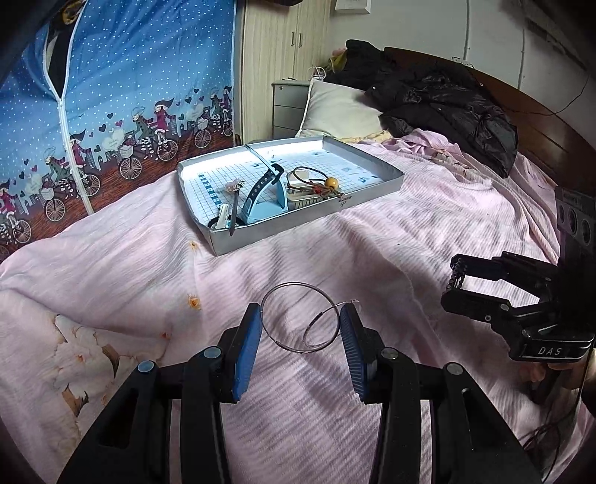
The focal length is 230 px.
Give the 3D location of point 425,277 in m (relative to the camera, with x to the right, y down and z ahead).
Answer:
(0.150, 0.031, 0.241)

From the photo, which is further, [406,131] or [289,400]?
[406,131]

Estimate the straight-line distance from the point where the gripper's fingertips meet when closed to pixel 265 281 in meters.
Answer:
0.104

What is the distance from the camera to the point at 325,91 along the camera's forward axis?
30.26 inches

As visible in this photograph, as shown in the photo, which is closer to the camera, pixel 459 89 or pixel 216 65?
pixel 459 89

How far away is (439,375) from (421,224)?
11.61 inches

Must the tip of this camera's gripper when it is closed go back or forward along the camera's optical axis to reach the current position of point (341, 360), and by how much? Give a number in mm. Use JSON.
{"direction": "forward", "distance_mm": 35}

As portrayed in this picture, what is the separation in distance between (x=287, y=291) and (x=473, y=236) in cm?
29.5

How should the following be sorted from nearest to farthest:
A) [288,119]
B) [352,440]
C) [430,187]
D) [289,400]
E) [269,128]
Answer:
[352,440], [289,400], [430,187], [288,119], [269,128]

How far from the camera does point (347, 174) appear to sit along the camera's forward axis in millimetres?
416

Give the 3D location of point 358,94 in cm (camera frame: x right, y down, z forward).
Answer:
(24.3, -63.9, 75.1)

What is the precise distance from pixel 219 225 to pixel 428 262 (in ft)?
0.884

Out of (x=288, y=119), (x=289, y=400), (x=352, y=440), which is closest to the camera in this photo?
(x=352, y=440)

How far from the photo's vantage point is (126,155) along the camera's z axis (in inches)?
24.78

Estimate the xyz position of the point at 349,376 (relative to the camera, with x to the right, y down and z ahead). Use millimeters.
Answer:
(39, 97, 154)

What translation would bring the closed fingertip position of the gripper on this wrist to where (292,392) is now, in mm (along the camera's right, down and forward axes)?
(-5, 73, 19)

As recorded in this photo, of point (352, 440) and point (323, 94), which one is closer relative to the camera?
point (352, 440)

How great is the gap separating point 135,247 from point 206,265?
109 mm

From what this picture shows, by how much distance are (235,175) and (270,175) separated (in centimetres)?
16.6

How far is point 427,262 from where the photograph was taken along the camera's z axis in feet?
0.850

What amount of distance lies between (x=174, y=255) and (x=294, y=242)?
14.3cm

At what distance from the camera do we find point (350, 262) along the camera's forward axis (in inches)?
10.01

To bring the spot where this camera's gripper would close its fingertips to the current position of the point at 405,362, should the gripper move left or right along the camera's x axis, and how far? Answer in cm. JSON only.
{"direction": "right", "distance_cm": 3.9}

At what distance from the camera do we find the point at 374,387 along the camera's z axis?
65mm

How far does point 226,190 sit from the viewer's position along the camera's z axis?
0.345 metres

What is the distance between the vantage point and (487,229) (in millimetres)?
290

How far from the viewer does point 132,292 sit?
0.187 meters
